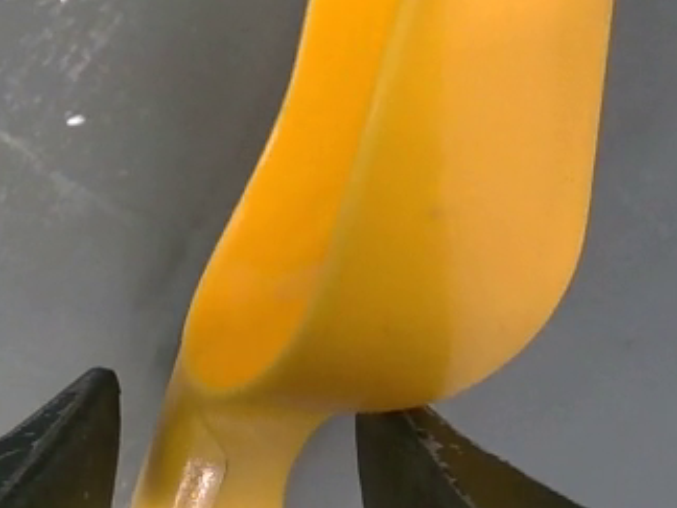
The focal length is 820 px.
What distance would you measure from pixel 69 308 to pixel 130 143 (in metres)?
0.04

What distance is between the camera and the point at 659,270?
0.16 meters

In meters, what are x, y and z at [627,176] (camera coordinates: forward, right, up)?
(0.151, 0.051, 0.014)

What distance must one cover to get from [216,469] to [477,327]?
0.174ft

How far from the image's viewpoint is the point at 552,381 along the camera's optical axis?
16.8 centimetres

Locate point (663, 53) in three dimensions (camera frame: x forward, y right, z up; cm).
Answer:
(14.2, 5.4, 3.3)

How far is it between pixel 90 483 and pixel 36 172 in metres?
0.06

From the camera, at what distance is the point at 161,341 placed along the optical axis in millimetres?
159

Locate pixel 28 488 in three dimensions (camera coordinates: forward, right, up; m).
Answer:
(0.086, -0.034, -0.025)

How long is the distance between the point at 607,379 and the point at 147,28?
0.11 metres

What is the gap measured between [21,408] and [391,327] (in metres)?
0.09

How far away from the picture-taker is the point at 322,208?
4.91 inches

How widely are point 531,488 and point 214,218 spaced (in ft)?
0.26

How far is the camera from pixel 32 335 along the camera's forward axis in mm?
157

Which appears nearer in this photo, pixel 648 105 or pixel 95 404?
pixel 95 404

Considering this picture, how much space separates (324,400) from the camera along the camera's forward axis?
0.415 feet

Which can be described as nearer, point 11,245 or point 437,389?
point 437,389

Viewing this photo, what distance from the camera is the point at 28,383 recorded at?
161 millimetres

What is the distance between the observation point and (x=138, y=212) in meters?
0.15

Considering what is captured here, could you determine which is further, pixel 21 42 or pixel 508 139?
pixel 21 42

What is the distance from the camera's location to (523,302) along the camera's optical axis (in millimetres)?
120
